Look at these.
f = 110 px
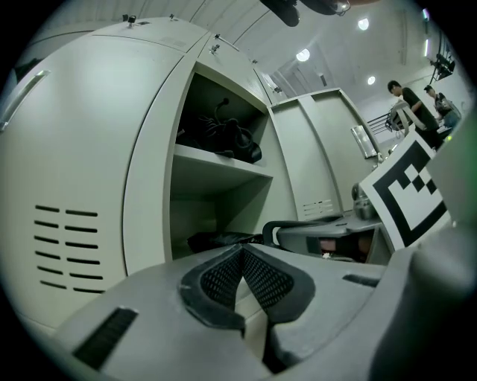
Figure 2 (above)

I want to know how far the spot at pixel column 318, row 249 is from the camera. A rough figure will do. 4 in.
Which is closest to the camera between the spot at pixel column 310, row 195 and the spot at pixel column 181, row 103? The spot at pixel column 181, row 103.
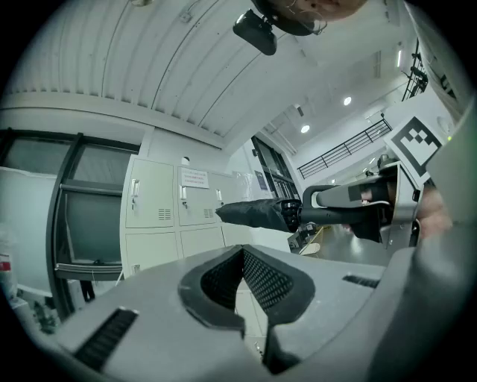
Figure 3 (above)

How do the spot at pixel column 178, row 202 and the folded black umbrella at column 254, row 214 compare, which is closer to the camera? The folded black umbrella at column 254, row 214.
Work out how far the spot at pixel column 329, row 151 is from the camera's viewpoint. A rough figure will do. 175 in.
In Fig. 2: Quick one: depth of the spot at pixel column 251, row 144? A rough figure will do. 10 in.
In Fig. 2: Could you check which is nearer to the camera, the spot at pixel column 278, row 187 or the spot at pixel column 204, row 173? The spot at pixel column 204, row 173.
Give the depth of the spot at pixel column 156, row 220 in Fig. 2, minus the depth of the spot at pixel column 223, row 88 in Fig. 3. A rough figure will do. -42 in.
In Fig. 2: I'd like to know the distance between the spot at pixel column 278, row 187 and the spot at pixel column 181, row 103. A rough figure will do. 11 in.
